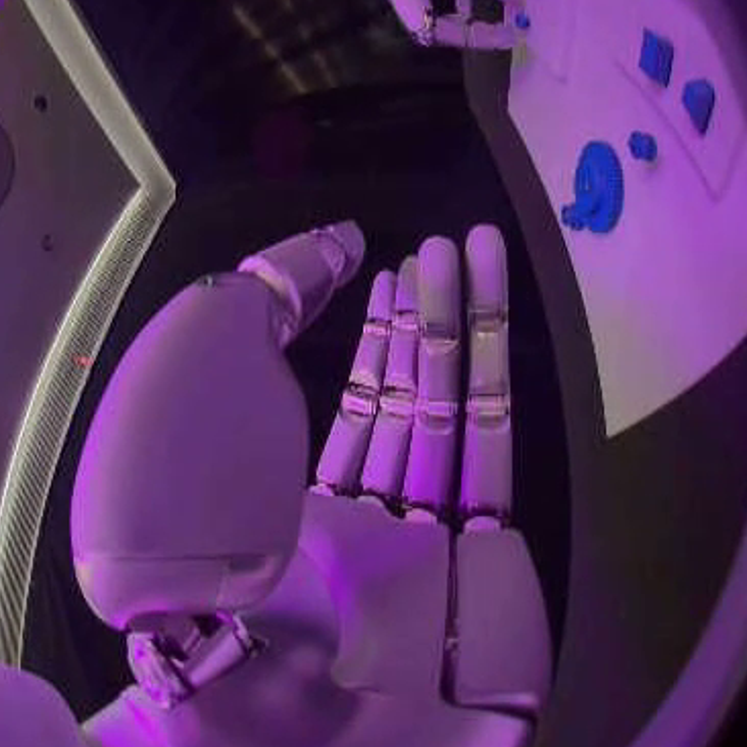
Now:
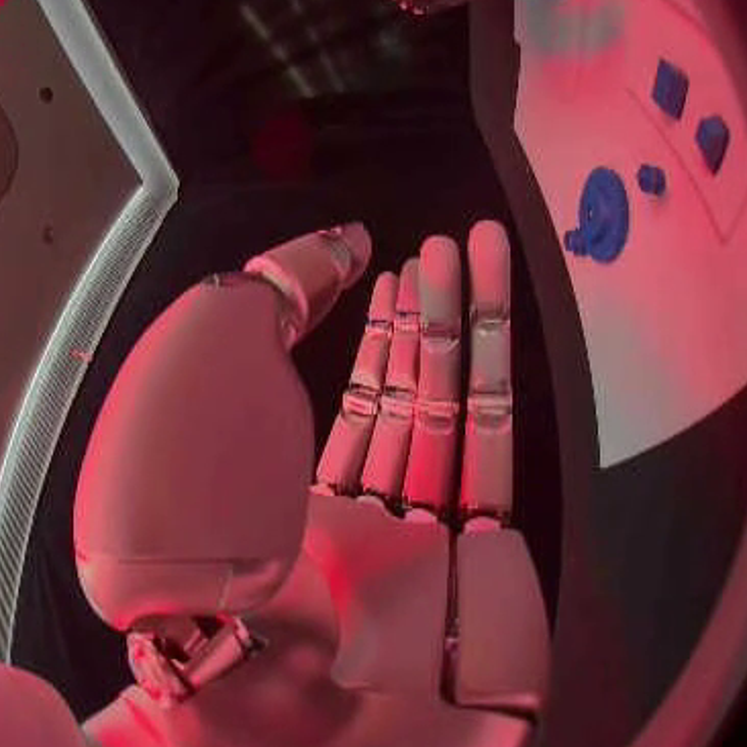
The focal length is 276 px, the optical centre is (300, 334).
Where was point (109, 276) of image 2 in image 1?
[108, 281]
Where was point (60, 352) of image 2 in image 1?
[62, 359]
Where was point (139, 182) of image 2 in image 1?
[137, 186]
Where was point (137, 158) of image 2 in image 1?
[134, 162]
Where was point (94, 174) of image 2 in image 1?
[91, 180]
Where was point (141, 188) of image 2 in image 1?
[139, 192]
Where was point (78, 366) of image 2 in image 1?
[81, 371]
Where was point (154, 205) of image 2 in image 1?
[152, 208]
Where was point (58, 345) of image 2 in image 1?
[60, 352]
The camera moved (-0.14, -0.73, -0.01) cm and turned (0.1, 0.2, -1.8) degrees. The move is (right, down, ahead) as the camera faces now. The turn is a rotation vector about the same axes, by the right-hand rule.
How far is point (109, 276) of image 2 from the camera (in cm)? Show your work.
Match in image 1: (108, 281)
Lens distortion: too large to triangulate
Depth by eye ≈ 138.2 cm
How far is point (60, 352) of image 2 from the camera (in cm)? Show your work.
Match in image 1: (62, 359)
Lens distortion: too large to triangulate
Depth by eye ≈ 122.2 cm
